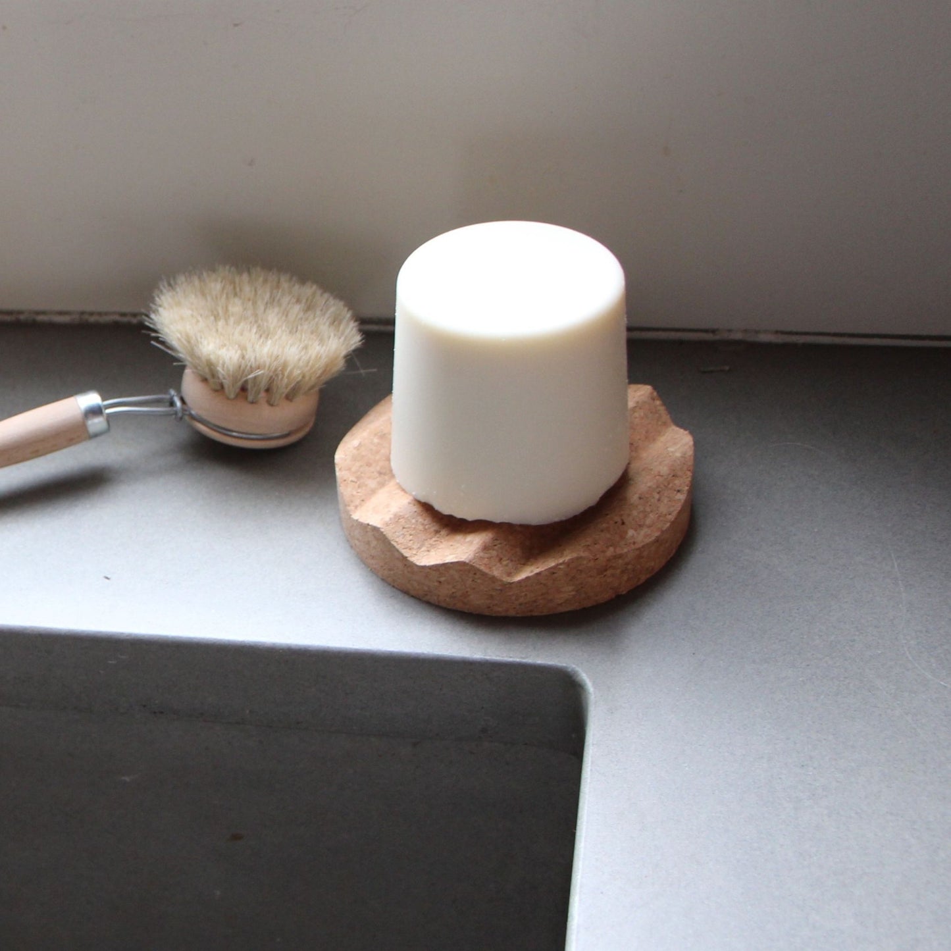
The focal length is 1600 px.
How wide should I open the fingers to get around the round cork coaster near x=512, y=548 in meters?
0.103 m
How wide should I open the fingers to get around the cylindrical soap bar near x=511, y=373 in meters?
0.067 m
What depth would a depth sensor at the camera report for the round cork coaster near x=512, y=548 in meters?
0.473 m
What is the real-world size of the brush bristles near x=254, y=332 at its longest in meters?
0.067 m
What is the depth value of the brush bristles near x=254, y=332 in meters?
0.515 m
